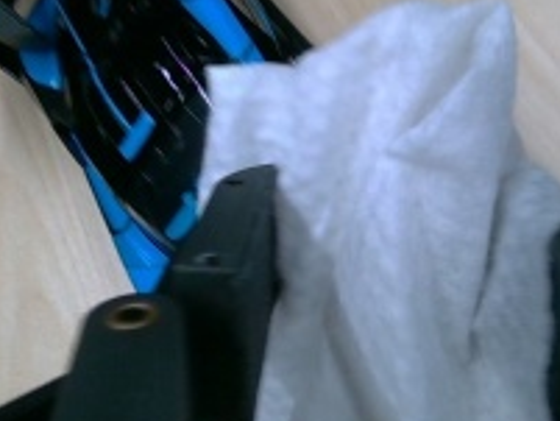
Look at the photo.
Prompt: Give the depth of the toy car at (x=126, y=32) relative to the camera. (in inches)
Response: 5.9 in

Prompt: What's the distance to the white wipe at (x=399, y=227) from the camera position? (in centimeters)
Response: 8.4 cm

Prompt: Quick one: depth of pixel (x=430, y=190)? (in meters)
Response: 0.085 m

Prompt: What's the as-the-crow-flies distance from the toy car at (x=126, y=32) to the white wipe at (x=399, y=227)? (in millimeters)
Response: 96 mm

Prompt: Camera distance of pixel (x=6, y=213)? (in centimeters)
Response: 18.7 cm

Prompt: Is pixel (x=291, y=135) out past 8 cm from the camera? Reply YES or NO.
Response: YES

